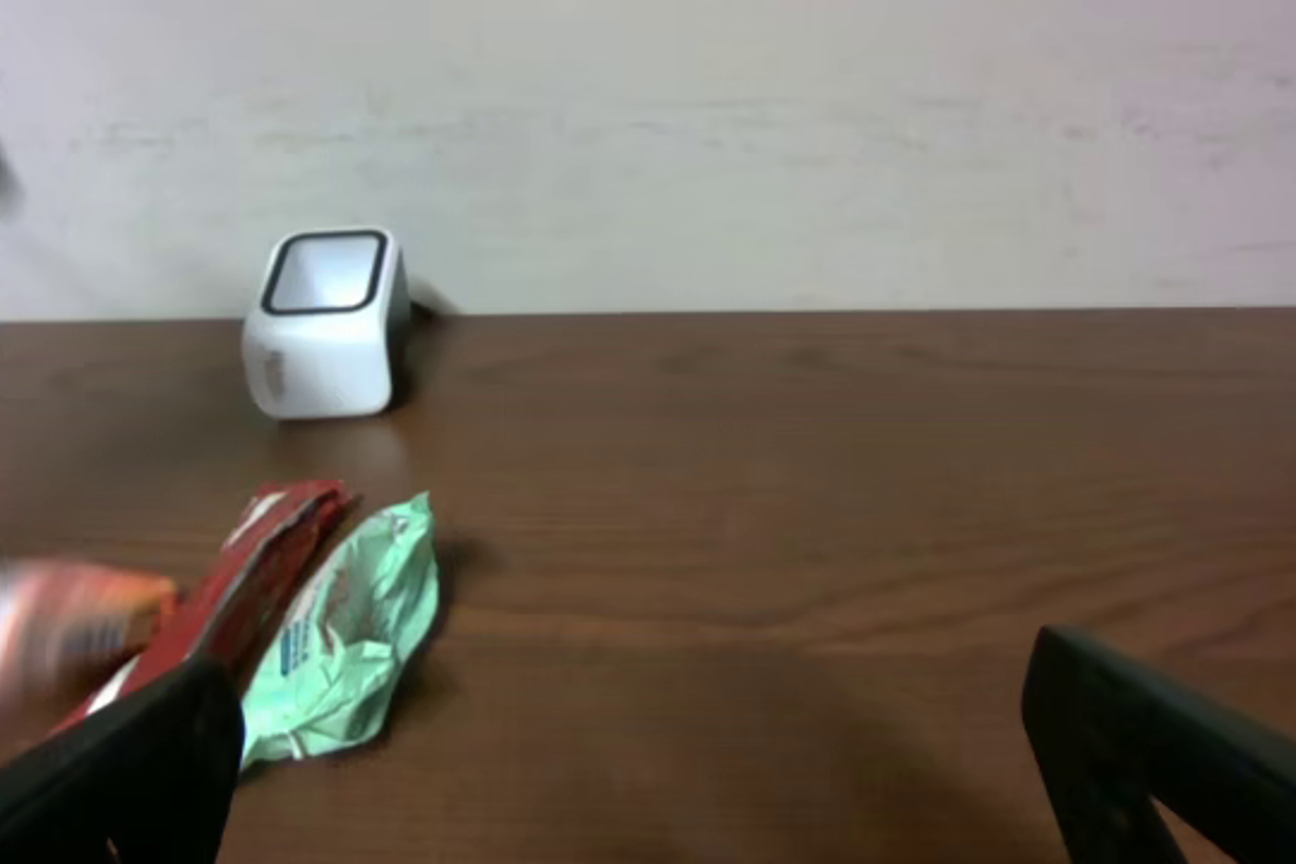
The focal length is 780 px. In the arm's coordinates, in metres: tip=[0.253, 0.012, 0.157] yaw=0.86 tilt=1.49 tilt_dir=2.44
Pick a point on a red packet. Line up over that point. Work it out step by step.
Red packet: pixel (294, 514)
Spot straight below the gripper: below the image
Gap right in the image ~ -0.156 m
Gap up in the image ~ 0.229 m
Image right, in the arm's axes = (cos(yaw), sin(yaw)) = (cos(0.86), sin(0.86)) = (0.652, 0.758)
Image up, in the arm's axes = (-sin(yaw), cos(yaw)) = (-0.758, 0.652)
Move = gap right * image right + gap up * image up = -0.156 * (0.652, 0.758) + 0.229 * (-0.758, 0.652) = (-0.275, 0.031) m
Target = tip + move = (0.253, 0.012) + (-0.275, 0.031) = (-0.022, 0.043) m
Length of the move = sqrt((-0.275)**2 + 0.031**2) = 0.277 m
Lined up to begin with (within 0.02 m)? 0.277 >= 0.02, so no
